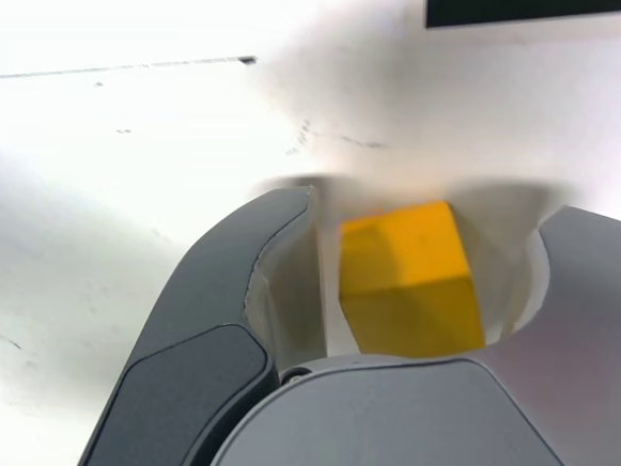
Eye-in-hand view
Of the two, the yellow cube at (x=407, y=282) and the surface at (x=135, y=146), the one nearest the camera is the yellow cube at (x=407, y=282).
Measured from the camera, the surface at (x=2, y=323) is 21.5 cm away.
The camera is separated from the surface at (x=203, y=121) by 13.9 cm.
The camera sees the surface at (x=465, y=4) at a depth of 11.2 cm.
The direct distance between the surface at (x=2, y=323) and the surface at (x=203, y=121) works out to 16.8 cm.
